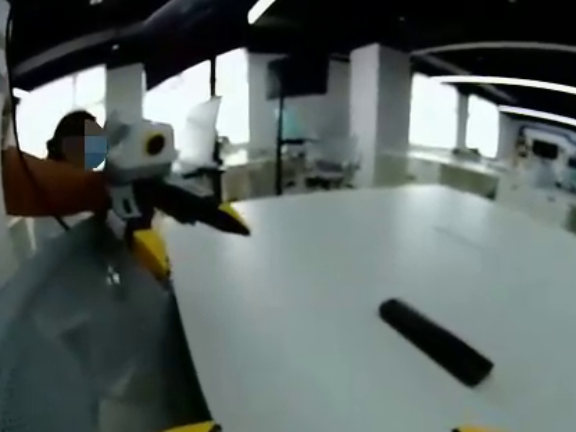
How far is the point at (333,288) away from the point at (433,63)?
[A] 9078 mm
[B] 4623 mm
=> [B]
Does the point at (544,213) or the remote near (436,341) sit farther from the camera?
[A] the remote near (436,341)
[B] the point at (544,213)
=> [B]
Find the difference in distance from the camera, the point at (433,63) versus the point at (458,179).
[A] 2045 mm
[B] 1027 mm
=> [B]
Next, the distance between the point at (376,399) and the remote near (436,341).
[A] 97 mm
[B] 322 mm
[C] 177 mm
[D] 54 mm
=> [A]
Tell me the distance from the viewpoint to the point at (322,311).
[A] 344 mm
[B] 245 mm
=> [A]
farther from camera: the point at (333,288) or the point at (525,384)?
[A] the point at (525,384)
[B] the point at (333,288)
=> [B]
